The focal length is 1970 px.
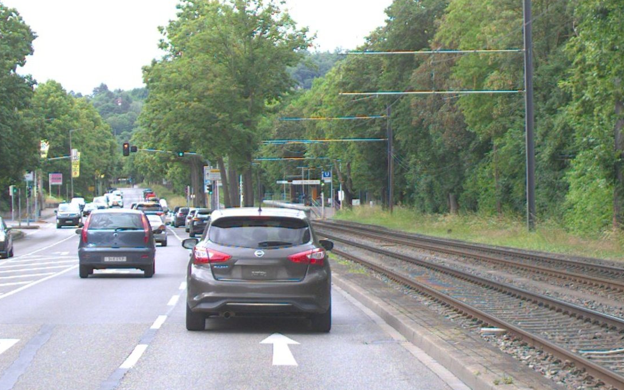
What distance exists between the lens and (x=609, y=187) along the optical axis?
64850 millimetres

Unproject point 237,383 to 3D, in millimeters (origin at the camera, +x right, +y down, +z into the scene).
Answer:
(-644, 1609, 16876)

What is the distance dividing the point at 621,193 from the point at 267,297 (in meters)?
39.6

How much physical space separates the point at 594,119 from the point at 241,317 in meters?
48.6

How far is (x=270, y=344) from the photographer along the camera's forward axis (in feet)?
70.5

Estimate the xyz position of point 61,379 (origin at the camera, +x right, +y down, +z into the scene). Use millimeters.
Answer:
(-2193, 1607, 17230)

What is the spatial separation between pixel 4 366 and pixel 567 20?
63.2 meters

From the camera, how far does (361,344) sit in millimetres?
21916

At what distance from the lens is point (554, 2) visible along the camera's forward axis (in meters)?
79.8

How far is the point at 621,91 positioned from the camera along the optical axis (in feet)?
189

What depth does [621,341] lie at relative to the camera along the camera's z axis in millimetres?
24201

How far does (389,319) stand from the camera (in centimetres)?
2695

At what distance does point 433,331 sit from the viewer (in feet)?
73.5

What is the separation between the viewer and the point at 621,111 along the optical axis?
60.1 m

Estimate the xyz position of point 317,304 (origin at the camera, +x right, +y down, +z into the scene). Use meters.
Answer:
(0.06, 1.26, 22.92)
